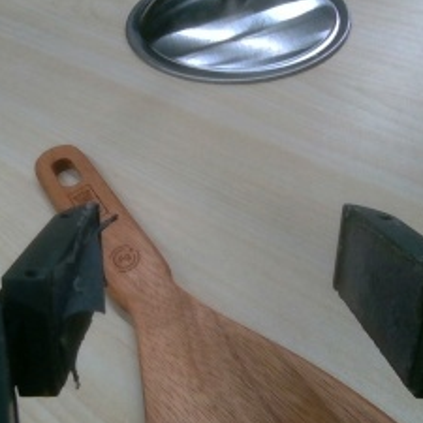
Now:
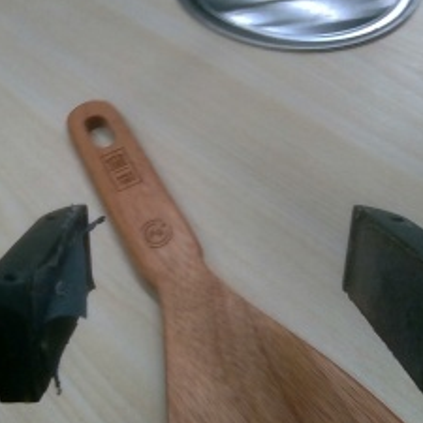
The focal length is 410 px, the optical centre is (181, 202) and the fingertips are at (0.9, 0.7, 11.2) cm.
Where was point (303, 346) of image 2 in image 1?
[275, 348]
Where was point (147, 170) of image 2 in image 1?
[113, 202]
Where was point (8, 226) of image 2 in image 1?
out of view
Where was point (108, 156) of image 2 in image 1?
[75, 194]
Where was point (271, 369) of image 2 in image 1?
[245, 373]
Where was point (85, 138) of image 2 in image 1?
[53, 179]
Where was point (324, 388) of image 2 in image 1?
[298, 385]
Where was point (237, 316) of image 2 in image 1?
[209, 327]
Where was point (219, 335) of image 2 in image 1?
[192, 347]
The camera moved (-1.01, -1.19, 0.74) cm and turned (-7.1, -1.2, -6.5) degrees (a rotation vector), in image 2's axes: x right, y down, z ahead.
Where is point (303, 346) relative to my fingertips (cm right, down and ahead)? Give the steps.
In image 1: (275, 348)
Lens distortion: small
With the camera's turn undone = (275, 348) rotated by (7.1, 1.2, 6.5) degrees = (267, 303)
Parallax in y = 303 - 346 = -43 px
Pixels from centre = 303 - 202 = 101 px
Depth = (focal length * move down - pixels from centre * move ahead) / parallax = (410 * (-1.19) - 101 * 0.74) / (-43) = (-487.9 - 74.74) / (-43) = -562.64 / (-43) = 13.1 cm
Right of the camera = (x - centre x) * depth / focal length = (303 - 181) * 13.1 / 410 = 3.9 cm
Down from the camera = (y - centre y) * depth / focal length = (346 - 202) * 13.1 / 410 = 4.6 cm
From the fingertips = (right, down, depth) - fingertips = (3.9, 4.6, 13.1) - (0.9, 0.7, 11.2) = (3.0, 3.9, 1.9) cm
Between the fingers? no
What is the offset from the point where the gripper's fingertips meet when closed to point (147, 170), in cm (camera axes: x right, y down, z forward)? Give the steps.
In image 1: (113, 202)
Lens distortion: small
With the camera's turn undone = (113, 202) rotated by (7.1, 1.2, 6.5) degrees = (125, 144)
Parallax in y = 144 - 170 = -26 px
Pixels from centre = 144 - 202 = -58 px
Depth = (focal length * move down - pixels from centre * move ahead) / parallax = (410 * (-1.19) - (-58) * 0.74) / (-26) = (-487.9 - (-42.92)) / (-26) = -444.98 / (-26) = 17.1 cm
Right of the camera = (x - centre x) * depth / focal length = (147 - 181) * 17.1 / 410 = -1.4 cm
Down from the camera = (y - centre y) * depth / focal length = (170 - 202) * 17.1 / 410 = -1.3 cm
From the fingertips = (right, down, depth) - fingertips = (-1.4, -1.3, 17.1) - (0.9, 0.7, 11.2) = (-2.3, -2.0, 5.9) cm
Between the fingers? no
